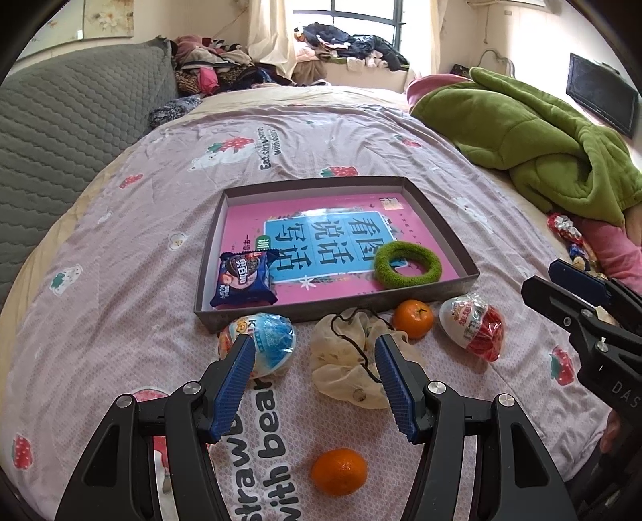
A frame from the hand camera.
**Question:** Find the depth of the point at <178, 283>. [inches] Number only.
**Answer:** 10.4

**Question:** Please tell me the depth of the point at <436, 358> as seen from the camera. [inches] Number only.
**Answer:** 8.1

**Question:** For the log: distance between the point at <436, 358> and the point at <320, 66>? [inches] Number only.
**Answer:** 111.8

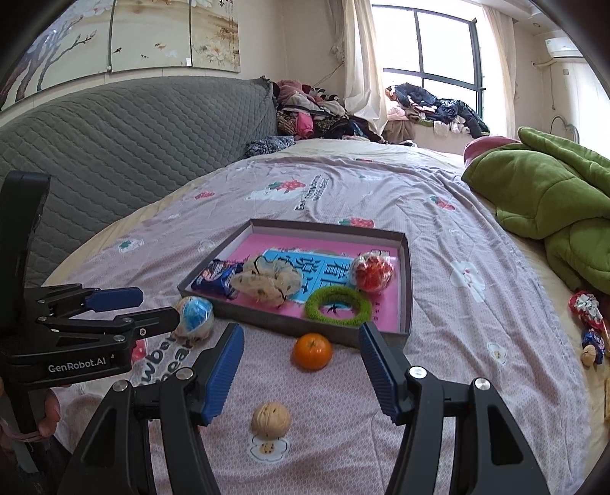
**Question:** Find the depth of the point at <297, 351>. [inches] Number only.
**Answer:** 8.8

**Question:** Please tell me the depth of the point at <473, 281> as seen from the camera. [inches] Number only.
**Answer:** 11.8

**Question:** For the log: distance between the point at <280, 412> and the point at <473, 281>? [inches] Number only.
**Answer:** 13.2

